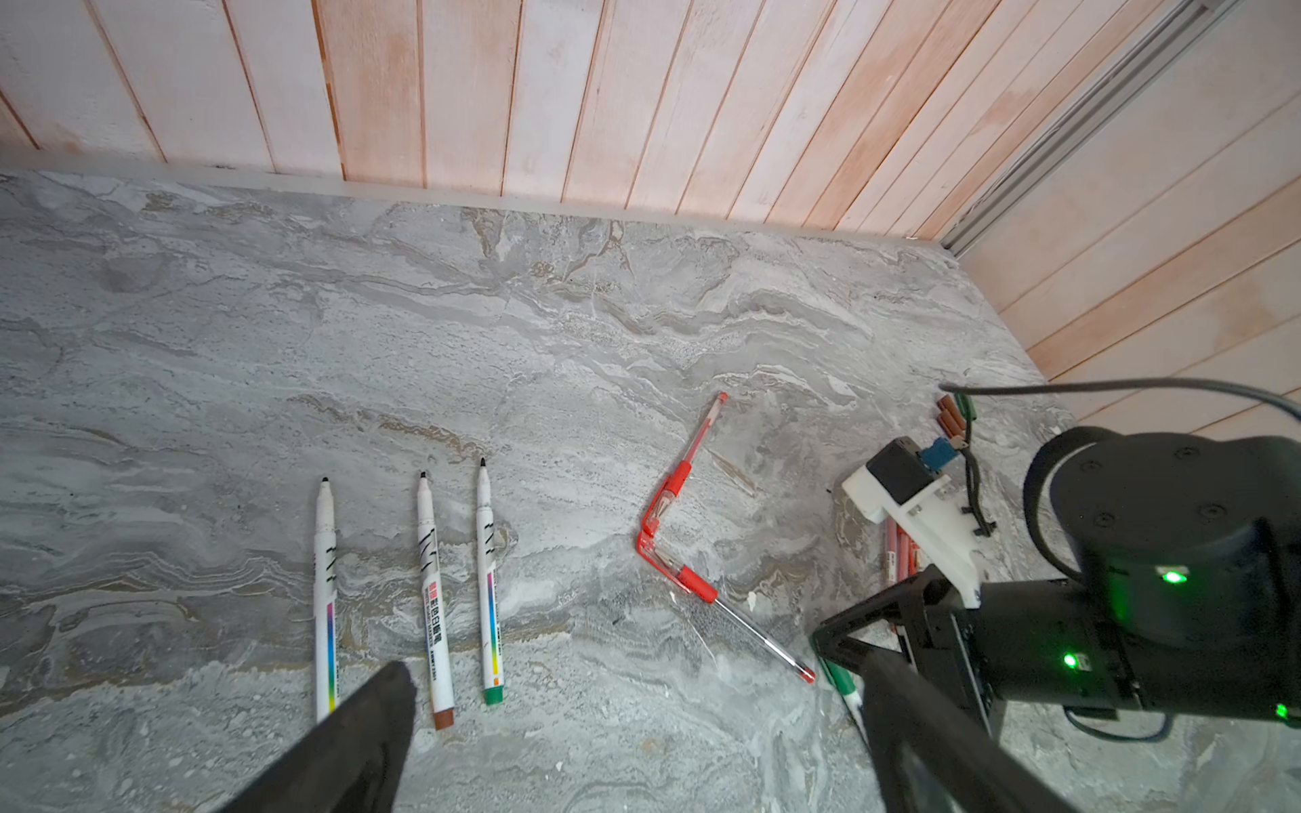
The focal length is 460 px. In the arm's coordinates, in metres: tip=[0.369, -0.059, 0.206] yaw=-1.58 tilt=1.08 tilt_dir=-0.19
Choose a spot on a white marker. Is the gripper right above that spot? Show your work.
White marker: pixel (322, 588)
Going straight down, the gripper lands at: (519, 724)
Gap right in the image: about -0.110 m
Gap up in the image: about 0.056 m
Image right, in the arm's axes = (cos(yaw), sin(yaw)) = (cos(-1.58), sin(-1.58)) = (-0.009, -1.000)
Image up, in the arm's axes = (-sin(yaw), cos(yaw)) = (1.000, -0.009)
Move = gap right * image right + gap up * image up = -0.110 * (-0.009, -1.000) + 0.056 * (1.000, -0.009) = (0.057, 0.109) m
New position = tip + move = (0.369, -0.059) + (0.057, 0.109) = (0.426, 0.050) m
Distance to move = sqrt(0.057^2 + 0.109^2) = 0.123 m
Lined up (within 0.02 m)? 0.123 >= 0.02, so no
